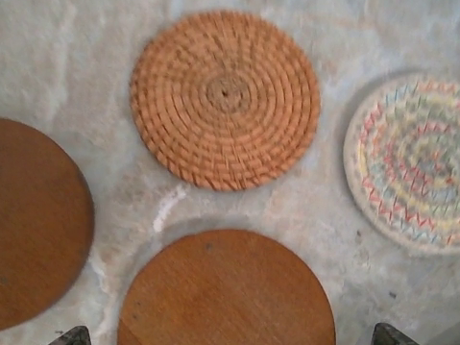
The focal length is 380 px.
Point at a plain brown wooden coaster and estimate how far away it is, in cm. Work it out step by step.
Position in the image: (228, 332)
Edge pixels: (118, 337), (334, 337)
Apparent span = 334 - 118 = 216 px
True span ≈ 10.8 cm
Depth = focal length * true span / apparent span = 380 * 10.8 / 216 = 19.0 cm
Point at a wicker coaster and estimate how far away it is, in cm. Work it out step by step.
Position in the image: (225, 99)
Edge pixels: (177, 23), (274, 178)
Apparent span = sqrt((274 - 177)^2 + (178 - 23)^2) = 183 px
True span ≈ 10.6 cm
Depth = focal length * true span / apparent span = 380 * 10.6 / 183 = 22.0 cm
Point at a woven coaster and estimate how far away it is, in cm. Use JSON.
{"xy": [432, 159], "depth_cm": 21.6}
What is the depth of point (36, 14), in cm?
21.5
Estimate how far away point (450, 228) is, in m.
0.210
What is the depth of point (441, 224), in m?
0.210
